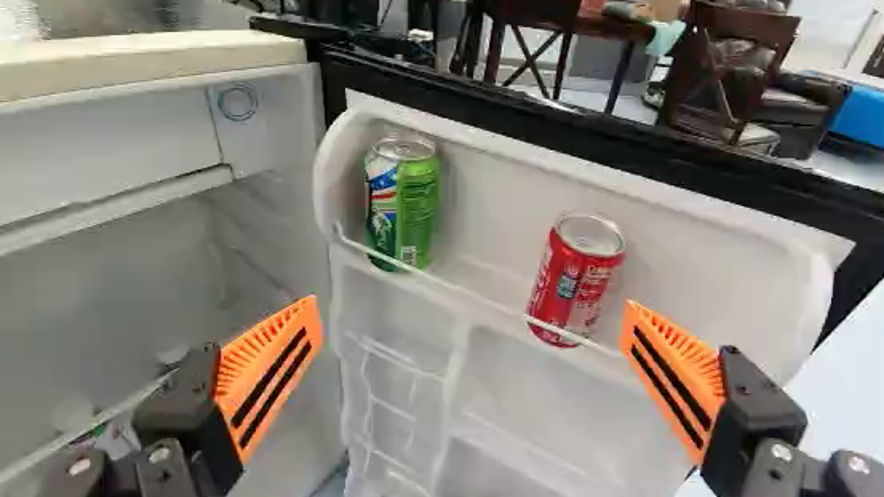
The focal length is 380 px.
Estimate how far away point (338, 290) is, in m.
0.405
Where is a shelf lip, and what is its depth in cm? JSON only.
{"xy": [163, 192], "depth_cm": 38.7}
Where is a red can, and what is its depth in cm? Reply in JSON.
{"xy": [582, 256], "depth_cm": 26.5}
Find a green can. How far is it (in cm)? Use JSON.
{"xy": [402, 160], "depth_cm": 30.1}
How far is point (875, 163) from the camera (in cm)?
302.0
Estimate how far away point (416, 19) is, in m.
2.356
